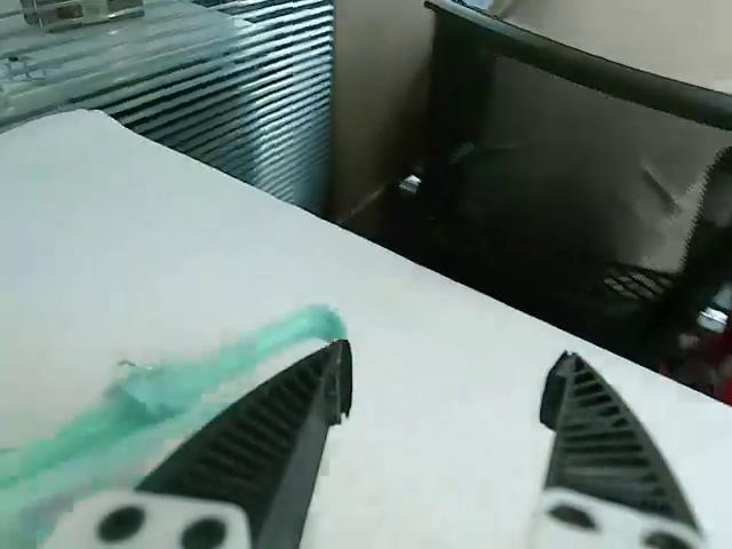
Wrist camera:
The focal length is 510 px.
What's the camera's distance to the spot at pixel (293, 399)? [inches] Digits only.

4.3

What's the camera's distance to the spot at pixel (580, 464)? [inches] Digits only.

3.5

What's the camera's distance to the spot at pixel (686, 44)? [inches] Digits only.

21.1

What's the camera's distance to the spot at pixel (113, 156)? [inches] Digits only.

23.0

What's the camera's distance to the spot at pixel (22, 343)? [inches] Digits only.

15.6

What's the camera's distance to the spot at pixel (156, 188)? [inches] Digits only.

21.8

